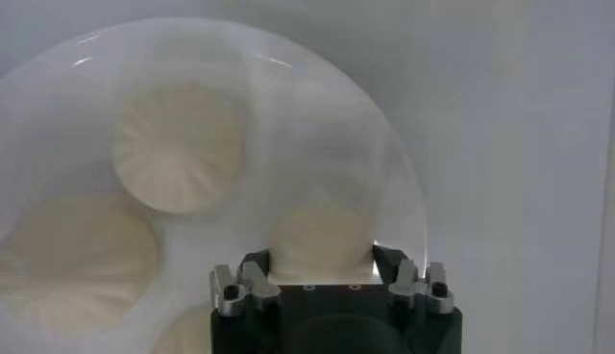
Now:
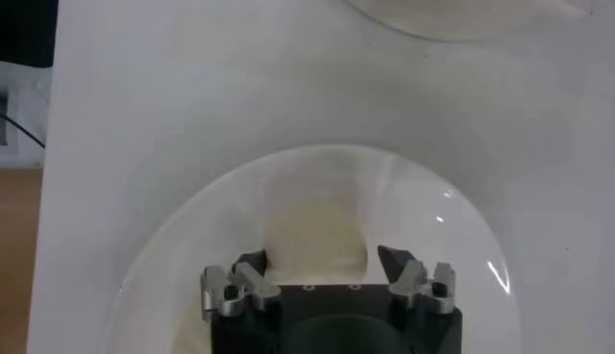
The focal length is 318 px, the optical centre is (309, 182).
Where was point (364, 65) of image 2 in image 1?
out of view
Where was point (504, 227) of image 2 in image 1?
[414, 129]
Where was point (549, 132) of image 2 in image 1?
[461, 25]
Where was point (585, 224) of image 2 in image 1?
[506, 128]
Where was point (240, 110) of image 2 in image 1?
out of view
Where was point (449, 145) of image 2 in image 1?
[345, 36]
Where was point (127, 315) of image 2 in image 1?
out of view
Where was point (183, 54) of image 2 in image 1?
out of view
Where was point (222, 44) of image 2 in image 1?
out of view
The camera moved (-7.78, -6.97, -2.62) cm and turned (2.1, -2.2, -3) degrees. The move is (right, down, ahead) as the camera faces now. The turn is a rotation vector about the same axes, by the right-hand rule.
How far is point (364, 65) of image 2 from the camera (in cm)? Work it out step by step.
Match in image 1: out of view, so can't triangulate
Depth by eye ~ 25.3 cm
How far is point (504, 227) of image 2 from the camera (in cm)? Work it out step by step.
Match in image 1: (414, 129)
Lens distortion: small
Without the rotation = (414, 129) rotated by (-2.1, 2.2, 3) degrees = (430, 146)
Disparity in y = 146 - 227 = -81 px
Pixels from centre = 146 - 182 = -36 px
Depth = (focal length * move down - pixels from centre * move ahead) / disparity = (318 * (-6.97) - (-36) * (-2.62)) / (-81) = (-2216.46 - 94.32) / (-81) = -2310.78 / (-81) = 28.5 cm
